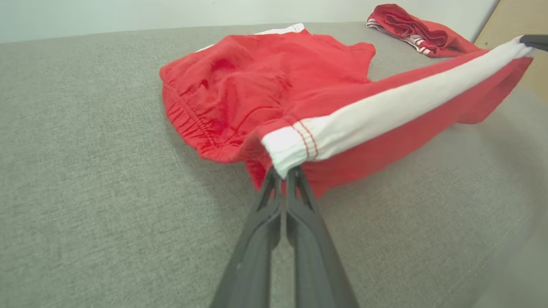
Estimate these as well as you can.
**Estimate the real-world distance between the spot at pixel column 444, row 292 and the spot at pixel column 522, row 142. Answer in a sentence.**
I get 28.6 centimetres.

**Estimate how far the spot at pixel column 110, row 16 lies from the spot at pixel column 375, row 16 in the physical scene. Tell me briefly.**
Estimated: 52.7 centimetres.

**Please determine how far apart the spot at pixel column 409, row 263 and the spot at pixel column 97, row 1 are. Tell me briefly.**
Somewhere around 63.3 centimetres.

**I need to know: is the spot at pixel column 522, row 142 nearer the camera than the spot at pixel column 444, row 292 is?**
No

**Which sits further from the lens, the spot at pixel column 177, row 158 or the spot at pixel column 375, row 16? Answer in a sentence.**
The spot at pixel column 375, row 16 is further.

**Is the spot at pixel column 97, row 1 out past 95 centimetres from the camera?**
No

**Distance of the spot at pixel column 110, row 16 from the lens? Tell me briefly.**
Approximately 49.8 centimetres.

**Give me the depth of the spot at pixel column 409, row 263. Tell me briefly.**
Roughly 17.9 centimetres from the viewpoint.

